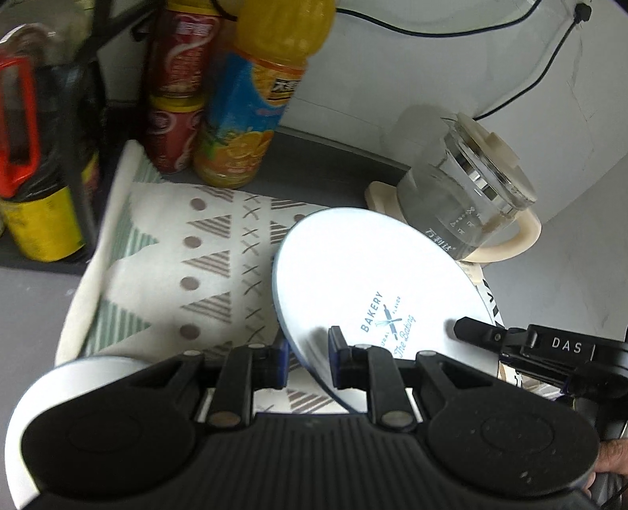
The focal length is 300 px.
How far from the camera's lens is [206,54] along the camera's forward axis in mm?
223

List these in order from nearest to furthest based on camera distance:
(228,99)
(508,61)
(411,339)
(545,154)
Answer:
(411,339) → (228,99) → (508,61) → (545,154)

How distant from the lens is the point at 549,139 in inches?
18.01

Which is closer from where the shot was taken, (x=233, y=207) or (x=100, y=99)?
(x=100, y=99)

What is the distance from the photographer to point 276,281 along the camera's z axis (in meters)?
0.155

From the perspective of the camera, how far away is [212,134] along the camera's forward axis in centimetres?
27.9

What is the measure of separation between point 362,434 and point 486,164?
1.071ft

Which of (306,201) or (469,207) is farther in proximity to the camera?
(306,201)

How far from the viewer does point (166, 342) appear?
8.84 inches

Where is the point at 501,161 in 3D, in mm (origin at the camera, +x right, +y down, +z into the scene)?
(231, -116, 296)

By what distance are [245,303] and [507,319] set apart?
3.517 ft

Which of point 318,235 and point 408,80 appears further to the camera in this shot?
point 408,80

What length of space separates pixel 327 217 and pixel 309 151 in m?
0.240

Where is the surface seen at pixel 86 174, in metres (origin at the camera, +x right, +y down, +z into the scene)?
(-0.171, -0.062, 0.167)

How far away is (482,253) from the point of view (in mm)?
425

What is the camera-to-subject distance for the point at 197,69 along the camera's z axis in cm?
23.1

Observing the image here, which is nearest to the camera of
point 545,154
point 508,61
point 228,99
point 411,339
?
point 411,339

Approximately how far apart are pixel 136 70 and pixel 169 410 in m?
0.335

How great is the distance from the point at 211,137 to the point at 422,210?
10.54 inches

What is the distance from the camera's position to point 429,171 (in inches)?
13.70

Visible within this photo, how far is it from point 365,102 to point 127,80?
312 mm

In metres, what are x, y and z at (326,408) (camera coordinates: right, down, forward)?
(0.013, 0.147, 0.256)

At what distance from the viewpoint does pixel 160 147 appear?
284 mm
